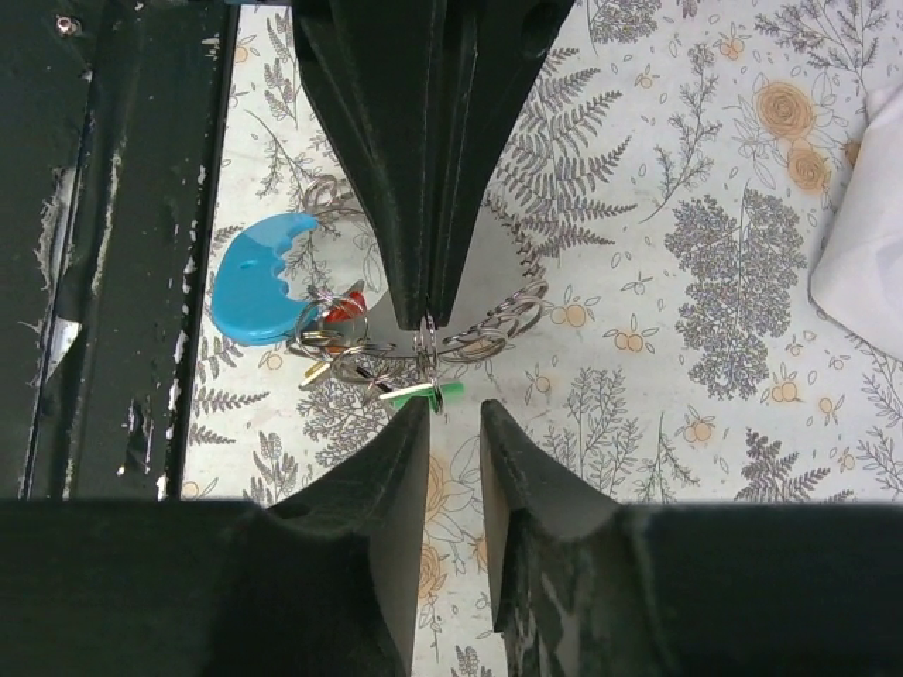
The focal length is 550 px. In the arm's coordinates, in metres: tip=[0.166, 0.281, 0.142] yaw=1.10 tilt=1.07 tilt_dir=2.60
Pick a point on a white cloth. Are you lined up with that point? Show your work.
White cloth: pixel (857, 278)
Going straight down, the gripper lands at: (422, 433)
Offset right in the image ≈ 0.237 m
Offset up in the image ≈ 0.085 m
Image right, in the arm's axes = (cos(yaw), sin(yaw)) = (cos(1.10), sin(1.10)) = (0.454, 0.891)
Image up, in the arm's axes = (-sin(yaw), cos(yaw)) = (-0.891, 0.454)
Move = offset right × image right + offset up × image up = 0.237 × (0.454, 0.891) + 0.085 × (-0.891, 0.454) = (0.032, 0.250) m
Goal = tip + move = (0.166, 0.281) + (0.032, 0.250) = (0.198, 0.531) m
Length of the move = √(0.032² + 0.250²) = 0.252 m
Lined up (within 0.02 m)? 0.252 ≥ 0.02, so no
